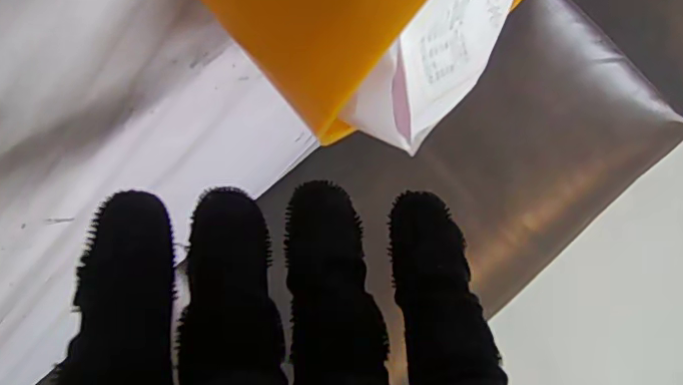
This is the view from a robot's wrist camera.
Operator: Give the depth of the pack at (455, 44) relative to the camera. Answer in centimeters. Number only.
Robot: 13.4
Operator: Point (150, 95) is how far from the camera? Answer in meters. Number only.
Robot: 0.189
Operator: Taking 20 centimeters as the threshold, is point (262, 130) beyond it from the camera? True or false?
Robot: true
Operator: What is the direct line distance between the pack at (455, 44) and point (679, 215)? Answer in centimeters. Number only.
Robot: 37.9
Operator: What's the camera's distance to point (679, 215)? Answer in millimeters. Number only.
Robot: 424
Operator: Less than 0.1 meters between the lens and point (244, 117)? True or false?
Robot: false
